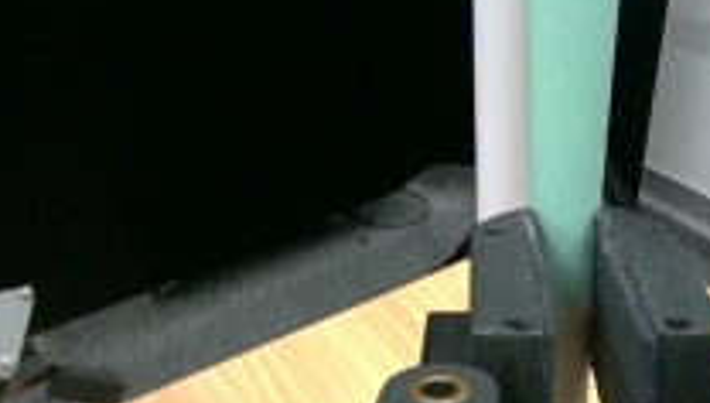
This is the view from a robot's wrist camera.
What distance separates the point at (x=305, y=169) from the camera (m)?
It's 1.7 meters away.

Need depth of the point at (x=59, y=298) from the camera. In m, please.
About 1.5 meters.

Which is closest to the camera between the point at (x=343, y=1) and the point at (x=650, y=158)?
The point at (x=343, y=1), I think.

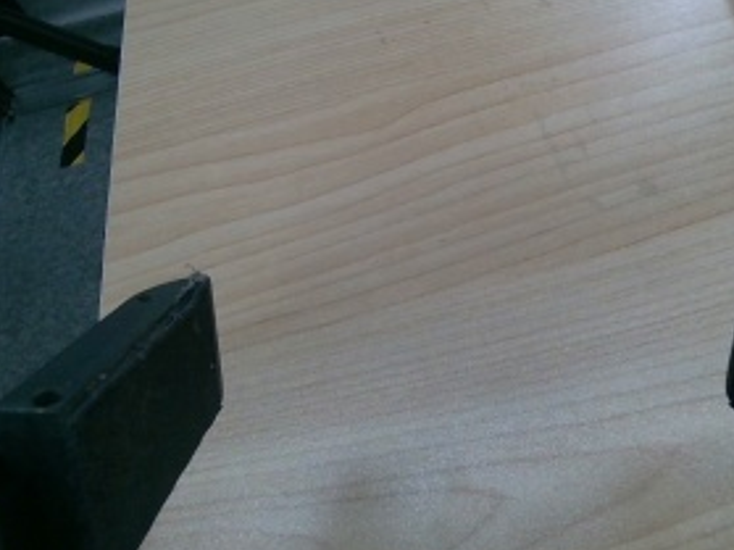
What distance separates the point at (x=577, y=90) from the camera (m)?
It's 0.2 meters away.

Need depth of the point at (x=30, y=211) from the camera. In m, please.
About 1.1 meters.

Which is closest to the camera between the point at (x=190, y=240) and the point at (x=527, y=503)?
The point at (x=527, y=503), I think.

